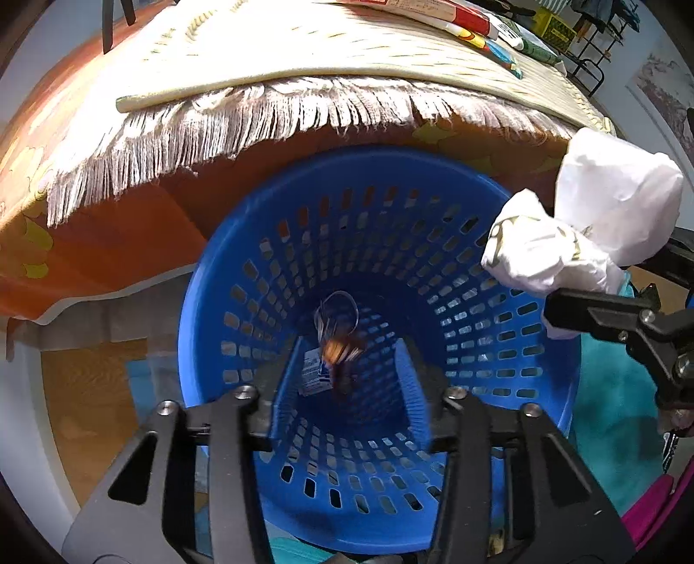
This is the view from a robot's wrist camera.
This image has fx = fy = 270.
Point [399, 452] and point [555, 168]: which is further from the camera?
point [399, 452]
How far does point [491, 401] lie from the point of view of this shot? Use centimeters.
19.9 cm
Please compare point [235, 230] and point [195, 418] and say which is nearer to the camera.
point [195, 418]
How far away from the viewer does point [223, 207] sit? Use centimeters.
14.8 cm
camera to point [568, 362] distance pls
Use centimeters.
13.3 cm
